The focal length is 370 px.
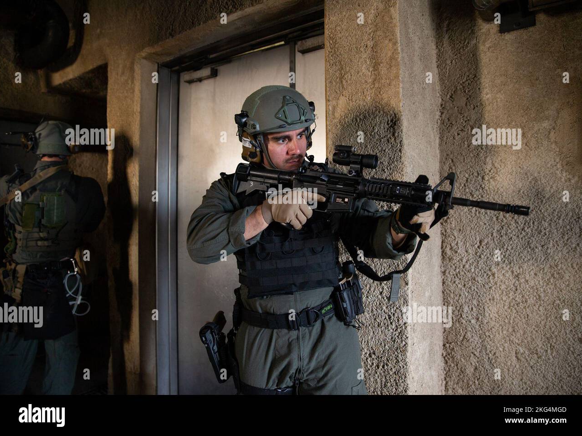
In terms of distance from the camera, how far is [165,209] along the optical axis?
301 centimetres

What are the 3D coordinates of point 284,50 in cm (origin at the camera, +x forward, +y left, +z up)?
(241, 4, 110)

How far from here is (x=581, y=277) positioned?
160 cm

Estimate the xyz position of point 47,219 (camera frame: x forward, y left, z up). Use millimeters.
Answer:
(2684, 1773, -9)

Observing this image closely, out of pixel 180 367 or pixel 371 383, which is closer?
pixel 371 383

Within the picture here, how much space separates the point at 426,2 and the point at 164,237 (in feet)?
7.93

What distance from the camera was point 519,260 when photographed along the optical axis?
5.67 feet

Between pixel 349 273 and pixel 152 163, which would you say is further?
pixel 152 163

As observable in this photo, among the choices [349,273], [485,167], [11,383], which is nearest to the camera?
[349,273]

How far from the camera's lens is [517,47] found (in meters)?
1.72

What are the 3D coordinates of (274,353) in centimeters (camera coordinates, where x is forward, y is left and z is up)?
(141, 6, -52)

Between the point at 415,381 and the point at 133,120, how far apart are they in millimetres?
2637

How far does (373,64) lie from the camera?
1.67 metres

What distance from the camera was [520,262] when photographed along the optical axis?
68.0 inches

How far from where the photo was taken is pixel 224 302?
109 inches

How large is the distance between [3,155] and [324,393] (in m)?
4.24

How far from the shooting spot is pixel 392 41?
160 centimetres

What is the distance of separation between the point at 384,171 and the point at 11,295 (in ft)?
9.37

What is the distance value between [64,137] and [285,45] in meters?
1.85

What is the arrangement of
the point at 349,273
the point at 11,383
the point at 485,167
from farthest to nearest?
the point at 11,383, the point at 485,167, the point at 349,273

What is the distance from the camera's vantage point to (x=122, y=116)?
2975mm

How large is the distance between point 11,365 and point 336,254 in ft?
8.75

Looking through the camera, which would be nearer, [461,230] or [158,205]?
[461,230]
